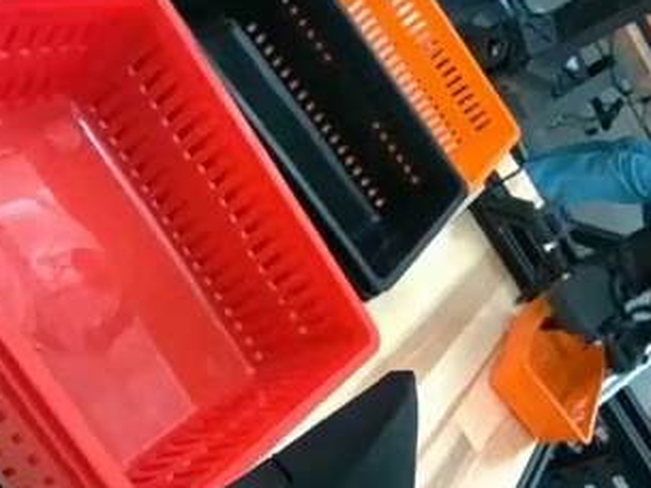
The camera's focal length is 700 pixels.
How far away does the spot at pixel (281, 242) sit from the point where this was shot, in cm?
26.7

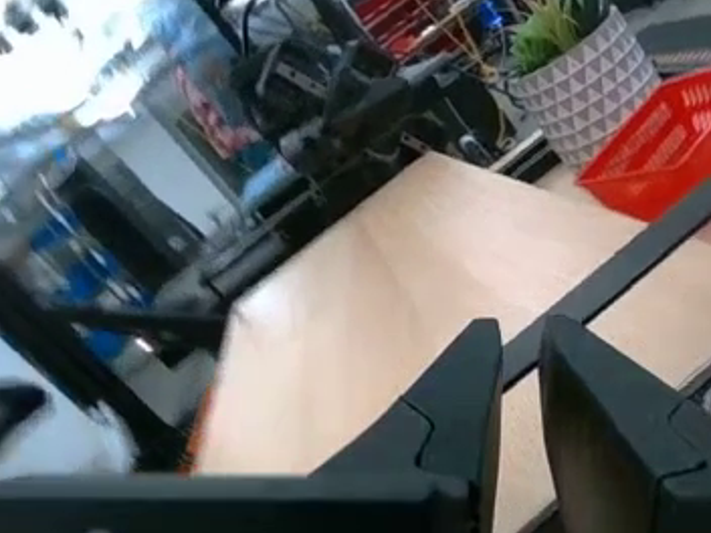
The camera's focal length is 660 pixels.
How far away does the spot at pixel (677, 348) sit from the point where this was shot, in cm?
15.3

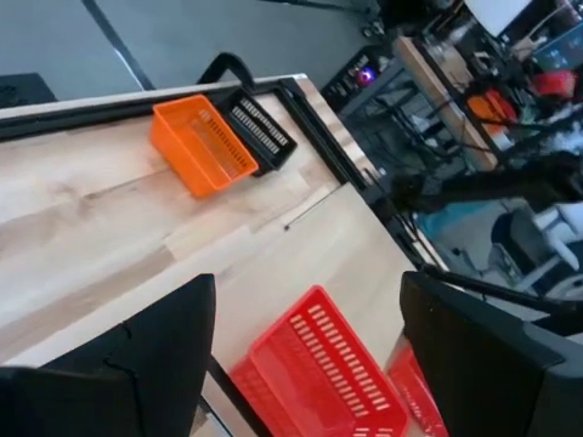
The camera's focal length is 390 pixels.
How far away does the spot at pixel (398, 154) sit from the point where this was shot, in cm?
299.7

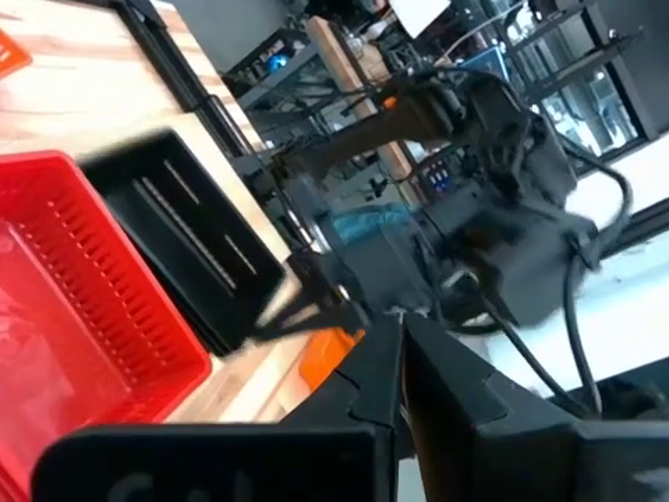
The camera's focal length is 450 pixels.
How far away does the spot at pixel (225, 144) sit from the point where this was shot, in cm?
81.0

